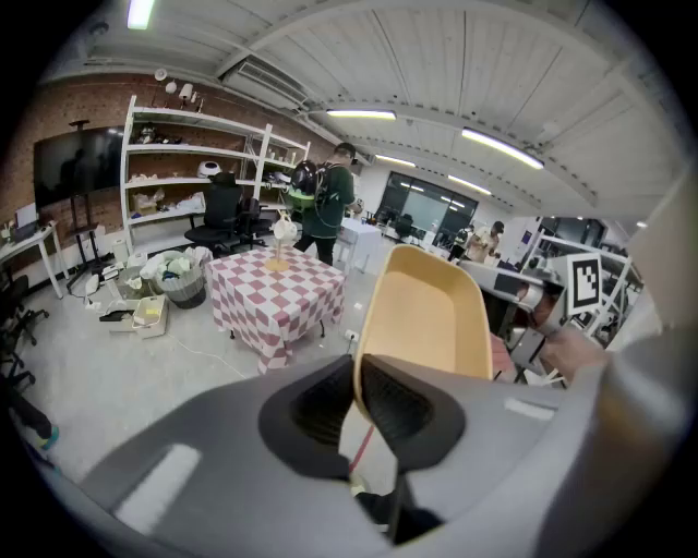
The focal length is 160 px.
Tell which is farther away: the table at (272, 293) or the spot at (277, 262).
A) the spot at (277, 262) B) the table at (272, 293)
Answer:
A) the spot at (277, 262)
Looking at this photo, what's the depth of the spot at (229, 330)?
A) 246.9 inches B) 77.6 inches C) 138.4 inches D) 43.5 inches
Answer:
D) 43.5 inches
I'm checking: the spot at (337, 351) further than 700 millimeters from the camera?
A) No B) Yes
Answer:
B) Yes
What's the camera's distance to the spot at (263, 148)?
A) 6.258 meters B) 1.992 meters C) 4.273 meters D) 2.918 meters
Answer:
B) 1.992 meters
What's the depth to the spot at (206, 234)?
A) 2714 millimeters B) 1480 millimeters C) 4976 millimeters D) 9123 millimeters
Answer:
B) 1480 millimeters
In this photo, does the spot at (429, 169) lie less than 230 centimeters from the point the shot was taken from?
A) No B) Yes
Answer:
A) No
